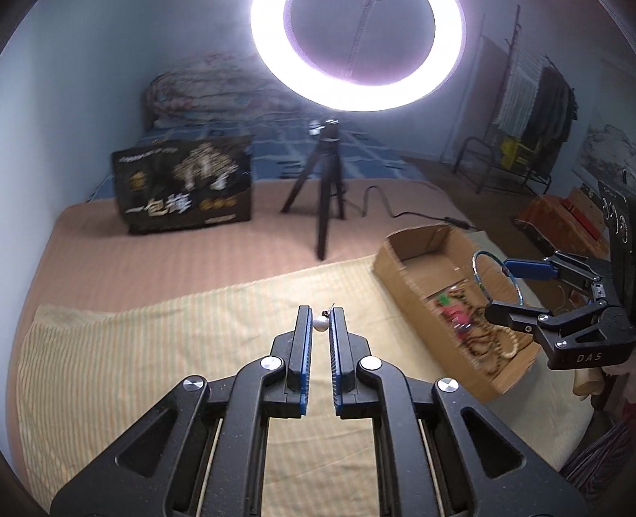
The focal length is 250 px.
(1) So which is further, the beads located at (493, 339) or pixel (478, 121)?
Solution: pixel (478, 121)
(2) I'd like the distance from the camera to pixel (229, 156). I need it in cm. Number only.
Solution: 33.7
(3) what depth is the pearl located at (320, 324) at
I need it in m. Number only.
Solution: 0.120
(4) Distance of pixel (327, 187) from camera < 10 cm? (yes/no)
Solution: No
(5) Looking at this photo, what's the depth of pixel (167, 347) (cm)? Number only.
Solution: 23.5
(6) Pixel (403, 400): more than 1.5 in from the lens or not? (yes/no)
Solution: Yes
